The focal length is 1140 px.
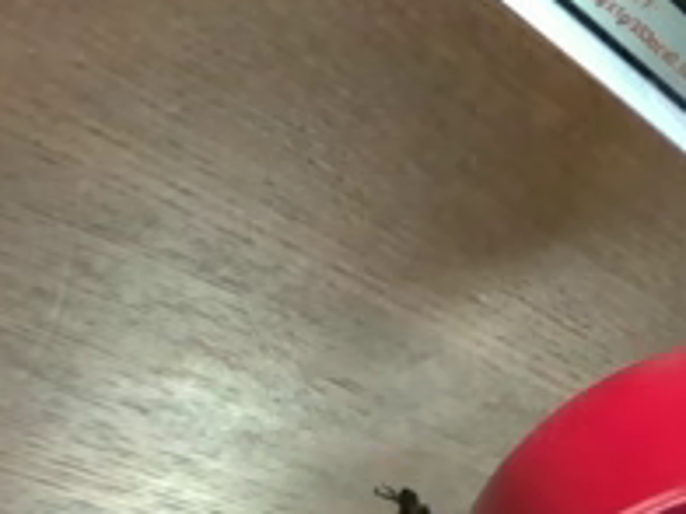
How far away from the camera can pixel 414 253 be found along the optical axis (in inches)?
9.81

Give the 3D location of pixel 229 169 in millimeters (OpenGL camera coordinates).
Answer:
(-22, 17, -227)

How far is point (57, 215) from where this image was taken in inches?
8.83

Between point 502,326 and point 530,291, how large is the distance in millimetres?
11

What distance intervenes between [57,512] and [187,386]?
44 mm

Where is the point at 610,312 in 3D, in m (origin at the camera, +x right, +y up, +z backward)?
(0.066, -0.013, -0.273)

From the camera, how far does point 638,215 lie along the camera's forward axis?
257 mm

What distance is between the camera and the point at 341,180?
0.767 feet

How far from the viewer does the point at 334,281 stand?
0.814 feet

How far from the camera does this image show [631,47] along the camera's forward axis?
0.213m

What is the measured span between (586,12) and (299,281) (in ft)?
0.276

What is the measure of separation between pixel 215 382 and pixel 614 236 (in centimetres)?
9.6

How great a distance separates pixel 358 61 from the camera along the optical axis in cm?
21.9

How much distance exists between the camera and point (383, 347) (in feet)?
0.861

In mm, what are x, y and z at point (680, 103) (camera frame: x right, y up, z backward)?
(69, 31, -223)

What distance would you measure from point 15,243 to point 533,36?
10.8 centimetres

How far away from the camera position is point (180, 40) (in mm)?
209
